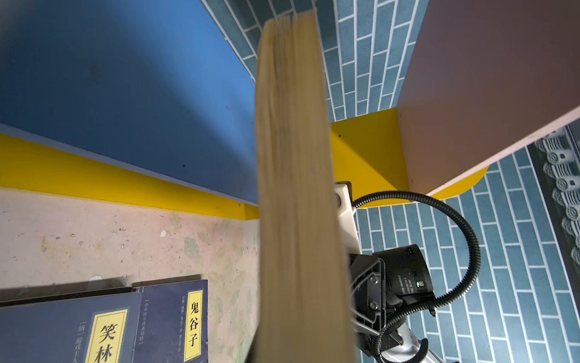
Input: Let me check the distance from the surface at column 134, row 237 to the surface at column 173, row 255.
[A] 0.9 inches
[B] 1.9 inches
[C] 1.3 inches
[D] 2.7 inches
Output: D
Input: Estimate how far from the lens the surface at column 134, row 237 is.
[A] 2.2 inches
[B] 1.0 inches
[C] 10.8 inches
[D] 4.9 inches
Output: C
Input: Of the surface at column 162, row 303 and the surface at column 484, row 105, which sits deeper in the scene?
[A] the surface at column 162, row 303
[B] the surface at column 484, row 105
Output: A
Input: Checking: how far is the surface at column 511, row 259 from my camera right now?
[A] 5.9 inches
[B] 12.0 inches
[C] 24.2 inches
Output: C
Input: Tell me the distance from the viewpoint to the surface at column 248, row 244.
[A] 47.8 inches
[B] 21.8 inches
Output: B
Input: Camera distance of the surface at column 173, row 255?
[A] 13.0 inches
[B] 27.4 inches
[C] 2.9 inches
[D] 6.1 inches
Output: A
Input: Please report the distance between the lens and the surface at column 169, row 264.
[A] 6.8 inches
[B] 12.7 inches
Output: B
